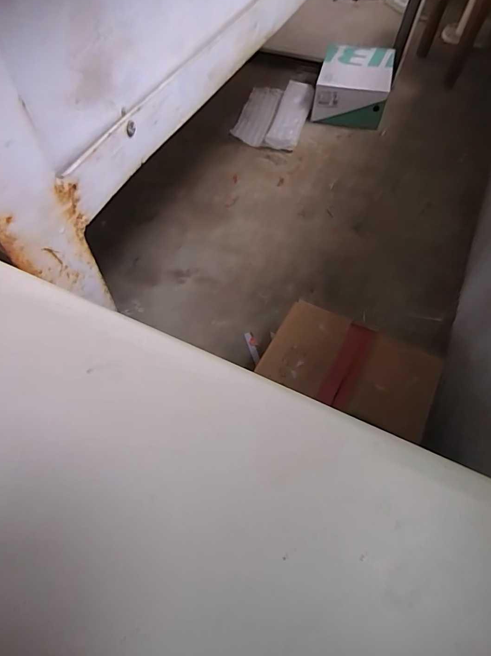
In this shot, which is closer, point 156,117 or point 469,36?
point 156,117

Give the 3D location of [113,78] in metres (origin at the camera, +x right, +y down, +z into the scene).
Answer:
(-0.079, -0.149, 0.220)

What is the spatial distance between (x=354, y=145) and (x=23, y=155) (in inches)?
54.52

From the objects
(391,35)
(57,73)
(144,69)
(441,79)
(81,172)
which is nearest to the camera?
(57,73)

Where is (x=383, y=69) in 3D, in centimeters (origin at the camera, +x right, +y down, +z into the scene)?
(47.5, -92.2, 140.1)

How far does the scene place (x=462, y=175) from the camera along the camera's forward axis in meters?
1.22

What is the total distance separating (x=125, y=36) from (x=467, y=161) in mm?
1311

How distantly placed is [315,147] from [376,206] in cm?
33.4

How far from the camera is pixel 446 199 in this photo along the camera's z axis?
1163mm

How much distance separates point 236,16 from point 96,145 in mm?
186

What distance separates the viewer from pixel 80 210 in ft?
0.74

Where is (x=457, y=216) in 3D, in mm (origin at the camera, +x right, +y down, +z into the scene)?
(592, -325, 1122)

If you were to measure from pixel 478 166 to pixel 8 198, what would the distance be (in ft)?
4.55

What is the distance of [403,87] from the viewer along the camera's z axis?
1.58 m

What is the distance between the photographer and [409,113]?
147.7 centimetres

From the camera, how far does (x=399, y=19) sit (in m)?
2.00

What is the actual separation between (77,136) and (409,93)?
1733 mm

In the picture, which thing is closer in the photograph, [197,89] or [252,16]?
[197,89]

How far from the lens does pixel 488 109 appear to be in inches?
54.95

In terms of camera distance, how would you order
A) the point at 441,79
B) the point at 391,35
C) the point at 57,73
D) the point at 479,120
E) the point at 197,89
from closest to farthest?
the point at 57,73, the point at 197,89, the point at 479,120, the point at 441,79, the point at 391,35

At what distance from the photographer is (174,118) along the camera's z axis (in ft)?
0.93

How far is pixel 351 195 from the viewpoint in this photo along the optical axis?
1141 mm

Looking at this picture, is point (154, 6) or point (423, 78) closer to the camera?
point (154, 6)
